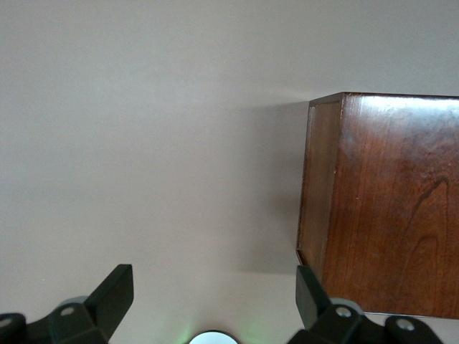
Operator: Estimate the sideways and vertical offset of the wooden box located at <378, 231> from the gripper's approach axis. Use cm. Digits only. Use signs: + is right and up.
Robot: [23.2, -4.5]
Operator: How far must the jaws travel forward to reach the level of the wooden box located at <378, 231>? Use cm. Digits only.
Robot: 25.1
